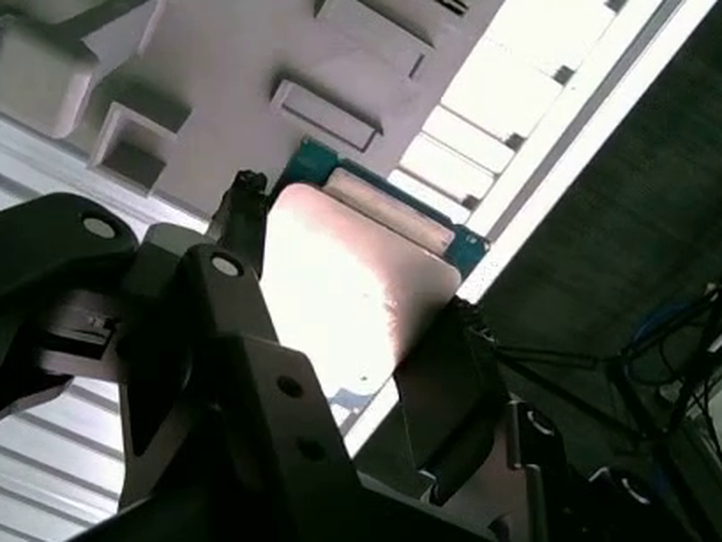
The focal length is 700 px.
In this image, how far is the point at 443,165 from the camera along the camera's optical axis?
1.280ft

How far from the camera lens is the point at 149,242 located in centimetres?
11.3

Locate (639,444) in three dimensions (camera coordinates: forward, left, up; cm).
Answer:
(113.2, -44.0, -27.5)

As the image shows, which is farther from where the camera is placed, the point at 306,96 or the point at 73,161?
the point at 73,161

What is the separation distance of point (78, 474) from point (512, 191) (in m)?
0.35

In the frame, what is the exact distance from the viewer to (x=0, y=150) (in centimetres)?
37.5

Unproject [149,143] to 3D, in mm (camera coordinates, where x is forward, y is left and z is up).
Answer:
(368, 112, 67)

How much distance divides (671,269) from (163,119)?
125.4 centimetres

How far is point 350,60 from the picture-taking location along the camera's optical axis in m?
0.35

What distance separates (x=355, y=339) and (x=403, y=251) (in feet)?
0.07

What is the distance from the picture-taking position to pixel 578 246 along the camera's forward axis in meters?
1.36

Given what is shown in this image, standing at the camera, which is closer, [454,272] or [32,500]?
[454,272]

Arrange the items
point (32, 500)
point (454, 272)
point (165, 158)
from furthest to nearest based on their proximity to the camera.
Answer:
1. point (32, 500)
2. point (165, 158)
3. point (454, 272)

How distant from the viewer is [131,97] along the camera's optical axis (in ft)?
1.11

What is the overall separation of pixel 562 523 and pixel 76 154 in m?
0.35

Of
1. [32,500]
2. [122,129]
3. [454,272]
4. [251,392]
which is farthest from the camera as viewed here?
[32,500]

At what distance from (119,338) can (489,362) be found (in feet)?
0.23

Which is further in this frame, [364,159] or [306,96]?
[364,159]

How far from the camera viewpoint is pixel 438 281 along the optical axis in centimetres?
14.6

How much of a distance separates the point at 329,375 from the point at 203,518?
8.4 cm

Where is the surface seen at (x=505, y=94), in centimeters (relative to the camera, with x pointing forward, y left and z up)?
(37.3, -7.3, 9.0)

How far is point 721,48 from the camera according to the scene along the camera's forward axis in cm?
120.2

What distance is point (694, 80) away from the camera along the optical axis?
4.017 feet
